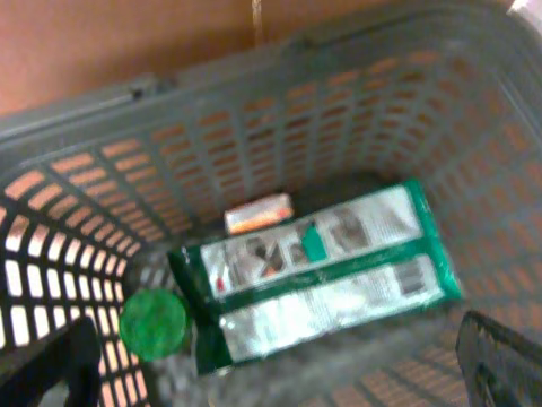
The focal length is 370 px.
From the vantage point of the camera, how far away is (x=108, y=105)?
0.242 meters

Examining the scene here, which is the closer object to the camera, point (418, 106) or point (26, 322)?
point (26, 322)

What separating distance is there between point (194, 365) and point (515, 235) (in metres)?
0.349

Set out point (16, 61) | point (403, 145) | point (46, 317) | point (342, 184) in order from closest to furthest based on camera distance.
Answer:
1. point (46, 317)
2. point (16, 61)
3. point (403, 145)
4. point (342, 184)

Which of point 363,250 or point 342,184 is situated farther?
point 342,184

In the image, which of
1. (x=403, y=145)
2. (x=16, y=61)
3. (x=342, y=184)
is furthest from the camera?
(x=342, y=184)

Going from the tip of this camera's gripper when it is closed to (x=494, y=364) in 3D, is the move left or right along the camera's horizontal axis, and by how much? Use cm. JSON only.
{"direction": "right", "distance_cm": 4.7}

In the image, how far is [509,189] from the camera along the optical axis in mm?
297

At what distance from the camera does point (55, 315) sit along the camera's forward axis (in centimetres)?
29.9

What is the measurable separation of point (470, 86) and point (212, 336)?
34.1cm

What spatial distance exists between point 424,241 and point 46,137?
1.207 ft

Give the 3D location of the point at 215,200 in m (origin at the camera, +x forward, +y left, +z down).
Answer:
(0.406, 0.061, -0.003)

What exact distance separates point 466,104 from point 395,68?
7.1 centimetres

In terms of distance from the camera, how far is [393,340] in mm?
421

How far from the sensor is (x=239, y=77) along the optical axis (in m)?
0.254

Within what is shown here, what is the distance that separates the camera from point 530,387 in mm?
68

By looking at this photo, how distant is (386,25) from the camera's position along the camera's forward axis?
0.856ft

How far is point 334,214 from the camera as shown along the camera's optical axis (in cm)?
42.0

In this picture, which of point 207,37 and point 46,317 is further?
point 207,37

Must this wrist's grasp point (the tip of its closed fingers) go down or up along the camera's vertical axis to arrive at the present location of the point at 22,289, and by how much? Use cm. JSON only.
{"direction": "down", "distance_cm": 2.9}

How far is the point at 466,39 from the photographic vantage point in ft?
0.899

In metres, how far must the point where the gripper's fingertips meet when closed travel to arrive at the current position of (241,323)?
0.314

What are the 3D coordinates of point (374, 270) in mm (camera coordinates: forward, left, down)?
(397, -113, 73)

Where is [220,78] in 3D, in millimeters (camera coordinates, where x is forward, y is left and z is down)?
(251, 34, -85)

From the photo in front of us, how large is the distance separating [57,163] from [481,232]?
368 millimetres

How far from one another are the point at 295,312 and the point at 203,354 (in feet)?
0.347

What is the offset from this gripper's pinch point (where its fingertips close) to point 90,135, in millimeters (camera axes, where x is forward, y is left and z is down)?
(159, 125, -81)
